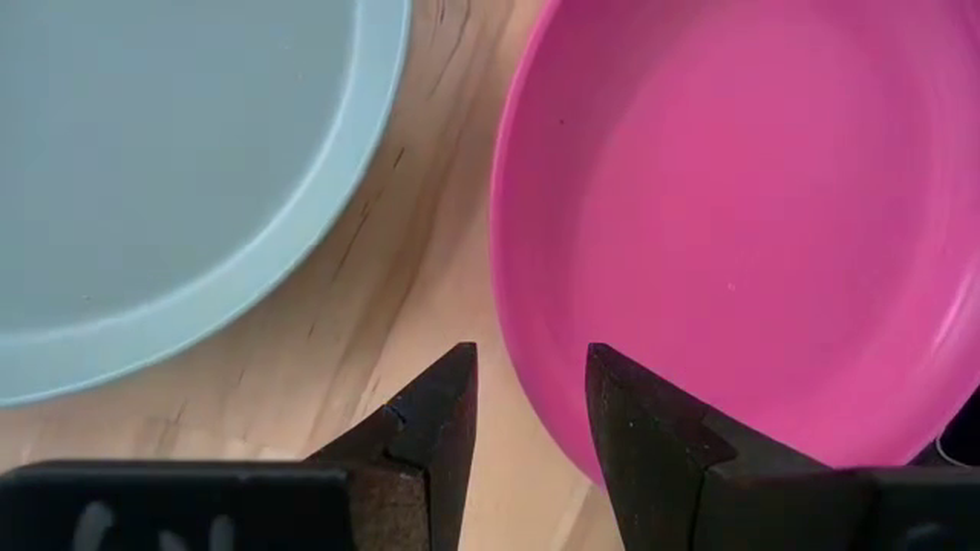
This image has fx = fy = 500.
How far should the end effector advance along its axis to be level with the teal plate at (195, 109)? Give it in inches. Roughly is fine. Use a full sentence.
In the pointing direction, the distance still to close between the jaws and the teal plate at (195, 109) is 1 in.
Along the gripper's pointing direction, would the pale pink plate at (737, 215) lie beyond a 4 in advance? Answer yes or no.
no
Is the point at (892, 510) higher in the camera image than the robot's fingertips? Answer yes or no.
No.
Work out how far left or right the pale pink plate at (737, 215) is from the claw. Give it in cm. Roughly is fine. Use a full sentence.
Relative to the jaws, the side-to-side position of the pale pink plate at (737, 215) is 7 cm right.
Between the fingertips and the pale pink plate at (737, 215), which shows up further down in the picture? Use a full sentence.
The fingertips are further down in the picture.
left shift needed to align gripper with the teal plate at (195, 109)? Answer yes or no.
yes
